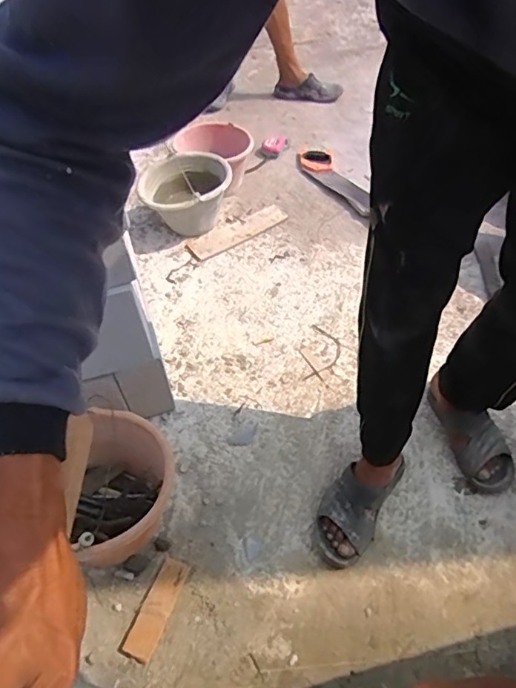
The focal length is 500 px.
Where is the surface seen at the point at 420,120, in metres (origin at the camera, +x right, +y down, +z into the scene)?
(0.166, -0.228, 0.513)

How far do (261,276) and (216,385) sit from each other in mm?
410

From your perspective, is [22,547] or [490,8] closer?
[22,547]

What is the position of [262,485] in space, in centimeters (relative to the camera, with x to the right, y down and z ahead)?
(1.0, 29.4, 104.6)

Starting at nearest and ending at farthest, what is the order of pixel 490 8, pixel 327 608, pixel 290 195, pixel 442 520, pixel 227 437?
pixel 490 8, pixel 327 608, pixel 442 520, pixel 227 437, pixel 290 195

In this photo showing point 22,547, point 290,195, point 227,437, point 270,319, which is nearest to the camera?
point 22,547

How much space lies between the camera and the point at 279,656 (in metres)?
0.846

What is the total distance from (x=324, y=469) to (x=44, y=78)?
0.934 meters

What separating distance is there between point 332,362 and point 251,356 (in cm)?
20.2

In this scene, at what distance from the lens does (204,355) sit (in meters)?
1.273

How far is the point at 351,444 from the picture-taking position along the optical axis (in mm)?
1088

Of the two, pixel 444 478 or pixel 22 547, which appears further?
pixel 444 478

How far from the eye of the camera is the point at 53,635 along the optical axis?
0.750ft

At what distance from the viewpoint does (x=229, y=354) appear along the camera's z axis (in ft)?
4.172

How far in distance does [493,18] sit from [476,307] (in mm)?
1053

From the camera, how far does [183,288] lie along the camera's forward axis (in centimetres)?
143.4

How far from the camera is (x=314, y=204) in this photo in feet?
5.486

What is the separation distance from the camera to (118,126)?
0.257m

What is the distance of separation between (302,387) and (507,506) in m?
0.489

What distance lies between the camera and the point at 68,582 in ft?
0.803

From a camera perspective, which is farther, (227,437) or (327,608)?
(227,437)

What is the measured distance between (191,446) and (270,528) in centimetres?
25.2

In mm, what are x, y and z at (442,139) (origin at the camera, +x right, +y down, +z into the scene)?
(187, -207, 510)
